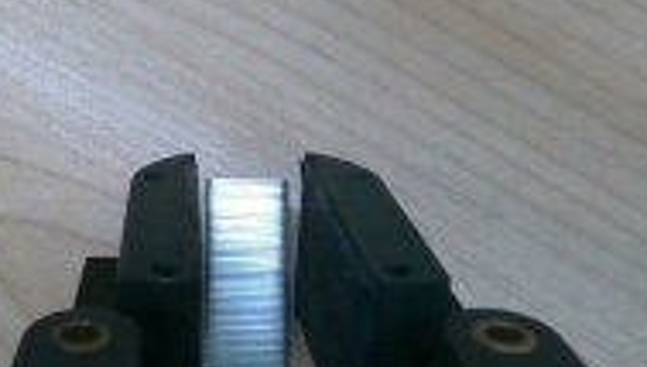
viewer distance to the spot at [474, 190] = 0.126 meters
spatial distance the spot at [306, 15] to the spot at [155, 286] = 0.072 meters
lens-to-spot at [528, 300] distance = 0.122 meters
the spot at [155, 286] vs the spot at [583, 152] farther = the spot at [583, 152]
